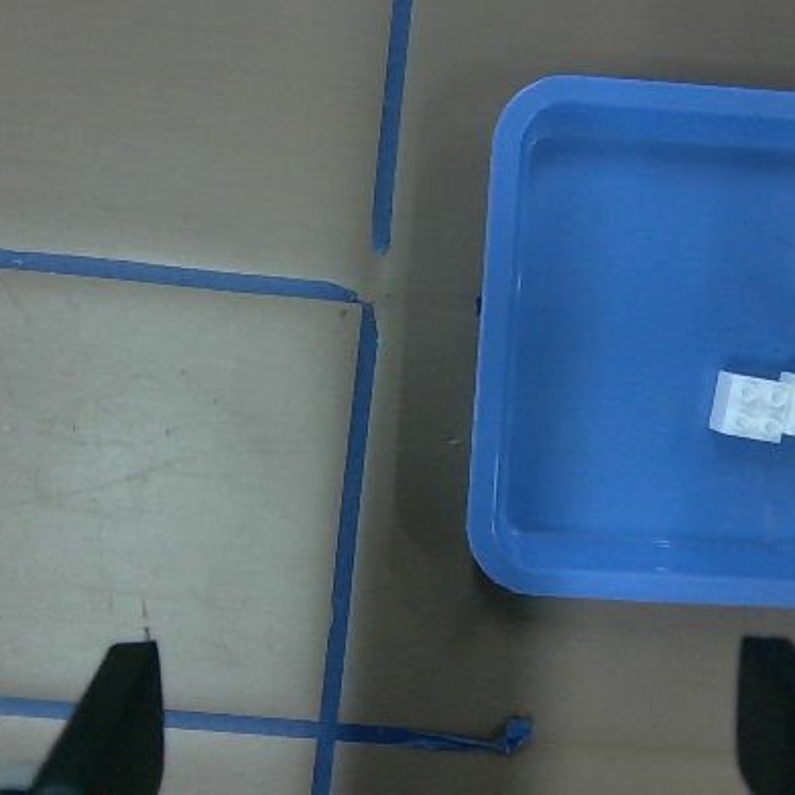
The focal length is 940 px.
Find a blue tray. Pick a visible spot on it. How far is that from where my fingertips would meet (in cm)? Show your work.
Where the fingertips would meet: pixel (454, 648), depth: about 16.0 cm
Blue tray: pixel (686, 234), depth: about 51.0 cm
Ahead = object depth - fingertip depth = 51.0 - 16.0 = 35.0 cm
Right of the fingertips: about 15.1 cm
Down from the fingertips: about -9.7 cm
Total distance = sqrt(ahead^2 + right^2 + down^2) = sqrt(35.0^2 + 15.1^2 + (-9.7)^2) = 39.3 cm
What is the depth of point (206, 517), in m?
0.51
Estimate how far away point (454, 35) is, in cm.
50.1
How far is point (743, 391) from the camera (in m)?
0.49
